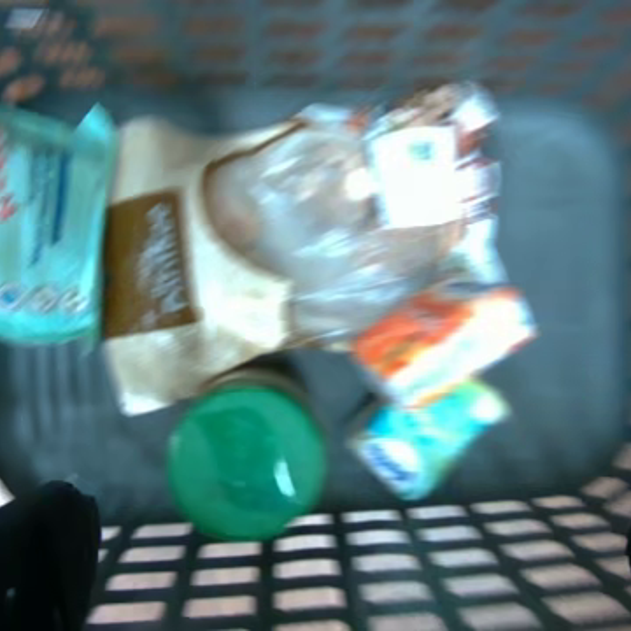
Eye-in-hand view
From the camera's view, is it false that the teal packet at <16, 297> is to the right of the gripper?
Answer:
yes
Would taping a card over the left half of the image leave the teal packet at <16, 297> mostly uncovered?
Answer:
no
